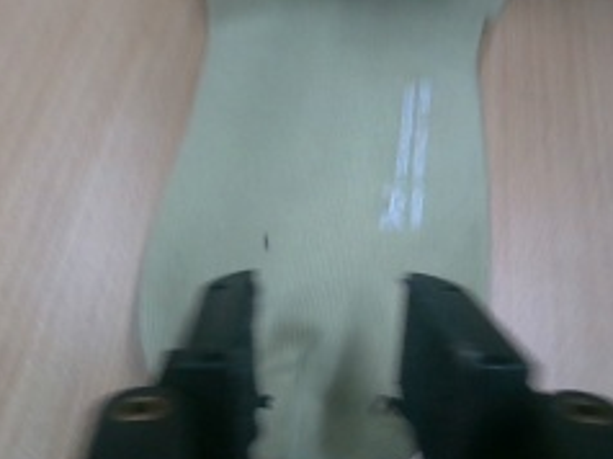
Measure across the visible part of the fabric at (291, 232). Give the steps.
Actual size ≈ 8.2 cm
Endpoints: (154, 224), (488, 244)
Size in pixels = sqrt((488 - 154)^2 + (244 - 224)^2) = 335 px
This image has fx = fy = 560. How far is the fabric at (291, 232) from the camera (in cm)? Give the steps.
Depth = focal length * actual size / size in pixels = 560 * 8.2 / 335 = 13.7 cm
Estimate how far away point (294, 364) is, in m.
0.114
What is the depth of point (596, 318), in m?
0.128
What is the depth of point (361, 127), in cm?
15.1
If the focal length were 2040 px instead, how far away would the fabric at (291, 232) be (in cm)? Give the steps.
Depth = focal length * actual size / size in pixels = 2040 * 8.2 / 335 = 49.9 cm
